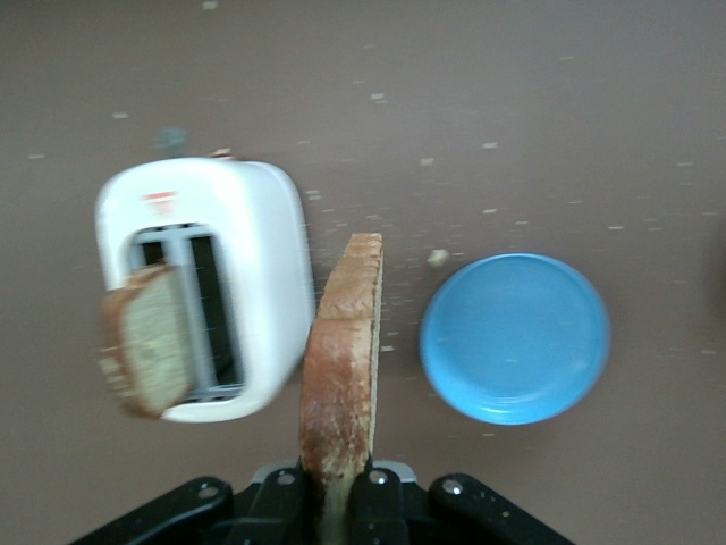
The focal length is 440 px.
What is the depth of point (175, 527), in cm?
9.7
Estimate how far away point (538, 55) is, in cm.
44.7
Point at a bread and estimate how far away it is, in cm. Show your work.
Location: (342, 354)
Endpoints: (303, 387), (374, 390)
Apparent size = sqrt((374 - 303)^2 + (390 - 387)^2) = 71 px
Actual size ≈ 2.0 cm
Depth = focal length * actual size / apparent size = 440 * 2.0 / 71 = 12.4 cm
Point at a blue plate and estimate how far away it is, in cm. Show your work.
Location: (515, 329)
Endpoints: (421, 339), (609, 339)
Apparent size = 609 - 421 = 188 px
Actual size ≈ 20.5 cm
Depth = focal length * actual size / apparent size = 440 * 20.5 / 188 = 48.0 cm
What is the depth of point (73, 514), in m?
0.595
